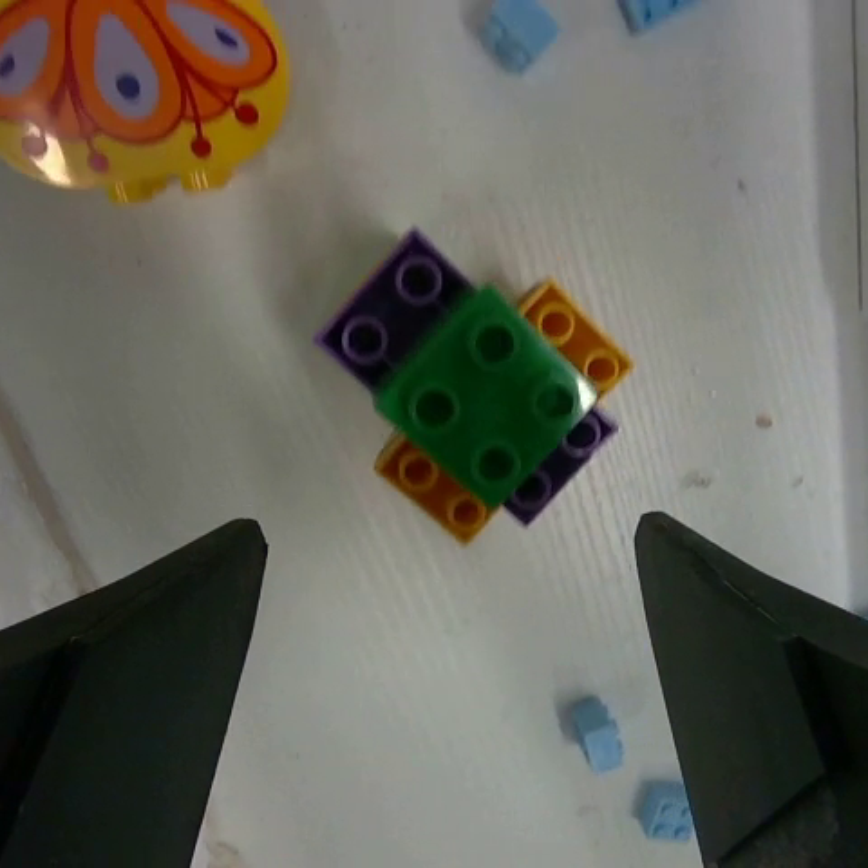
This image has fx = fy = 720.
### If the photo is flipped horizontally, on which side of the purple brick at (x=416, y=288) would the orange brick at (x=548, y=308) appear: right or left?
left

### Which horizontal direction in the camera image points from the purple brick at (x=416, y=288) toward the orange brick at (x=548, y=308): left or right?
right

